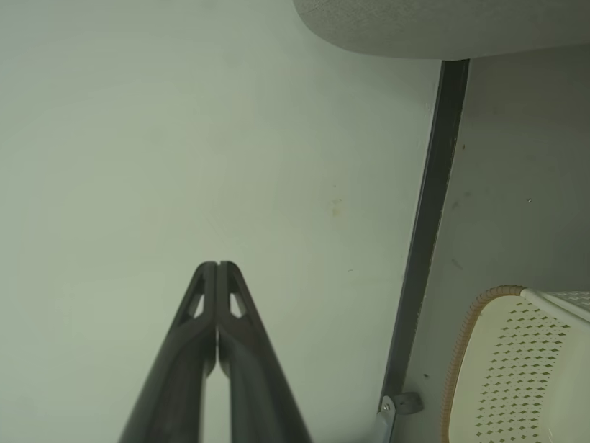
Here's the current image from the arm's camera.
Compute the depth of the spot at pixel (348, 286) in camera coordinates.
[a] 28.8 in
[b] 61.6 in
[a] 28.8 in
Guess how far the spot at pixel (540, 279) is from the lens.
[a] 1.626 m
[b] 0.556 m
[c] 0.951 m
[b] 0.556 m
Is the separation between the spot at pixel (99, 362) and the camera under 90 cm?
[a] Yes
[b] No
[a] Yes
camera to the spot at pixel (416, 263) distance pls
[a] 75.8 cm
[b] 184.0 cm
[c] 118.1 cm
[a] 75.8 cm
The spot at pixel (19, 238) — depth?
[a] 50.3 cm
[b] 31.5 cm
[a] 50.3 cm
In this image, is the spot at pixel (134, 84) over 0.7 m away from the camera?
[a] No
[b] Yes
[a] No
